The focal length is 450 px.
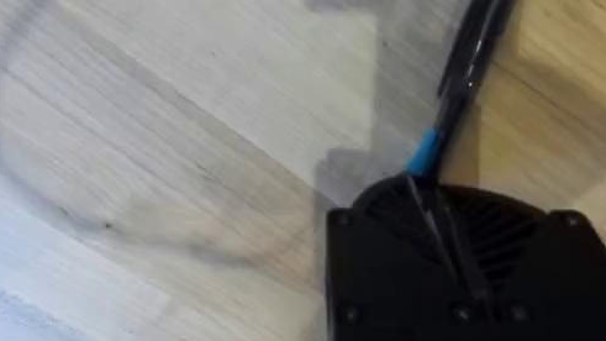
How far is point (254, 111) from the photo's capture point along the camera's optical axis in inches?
7.77

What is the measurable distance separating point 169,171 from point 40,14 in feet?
0.267

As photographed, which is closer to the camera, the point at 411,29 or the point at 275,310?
the point at 411,29

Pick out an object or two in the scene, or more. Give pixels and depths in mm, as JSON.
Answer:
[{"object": "dark pen", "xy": [467, 52], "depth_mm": 189}]

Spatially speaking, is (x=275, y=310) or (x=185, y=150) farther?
(x=275, y=310)

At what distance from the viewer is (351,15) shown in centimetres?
18.3

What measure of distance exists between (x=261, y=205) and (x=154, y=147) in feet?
0.178

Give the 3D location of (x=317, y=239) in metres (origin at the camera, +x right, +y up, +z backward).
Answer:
(0.007, -0.033, -0.217)

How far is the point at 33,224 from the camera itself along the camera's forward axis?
21.8cm

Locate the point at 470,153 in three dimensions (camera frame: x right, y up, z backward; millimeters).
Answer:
(76, 8, -201)

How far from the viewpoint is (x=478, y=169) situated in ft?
0.666

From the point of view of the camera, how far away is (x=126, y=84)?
0.640 feet

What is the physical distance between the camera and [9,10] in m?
0.186

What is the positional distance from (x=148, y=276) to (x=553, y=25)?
0.216 m

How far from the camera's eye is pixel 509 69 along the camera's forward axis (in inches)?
7.39

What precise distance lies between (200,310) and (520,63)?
0.191m

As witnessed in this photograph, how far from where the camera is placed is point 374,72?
0.623 feet
